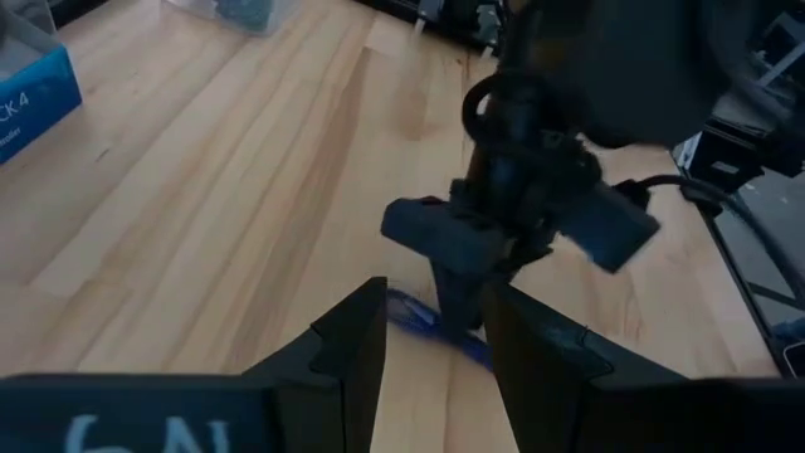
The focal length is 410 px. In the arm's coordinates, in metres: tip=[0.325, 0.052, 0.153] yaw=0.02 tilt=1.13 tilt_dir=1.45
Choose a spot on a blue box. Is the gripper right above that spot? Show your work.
Blue box: at (40, 95)
Where the gripper would land: below the picture
Error right in the picture ≈ -0.237 m
Error up in the picture ≈ 0.194 m
Picture right, in the arm's axes = (cos(yaw), sin(yaw)) = (cos(0.02), sin(0.02)) = (1.000, 0.020)
Picture up, in the arm's axes = (-sin(yaw), cos(yaw)) = (-0.020, 1.000)
Move = error right × picture right + error up × picture up = -0.237 × (1.000, 0.020) + 0.194 × (-0.020, 1.000) = (-0.241, 0.189) m
New position = tip + move = (0.325, 0.052) + (-0.241, 0.189) = (0.084, 0.241) m
Length of the move = √((-0.241)² + 0.189²) = 0.306 m
Lined up (within 0.02 m)? 0.306 ≥ 0.02, so no
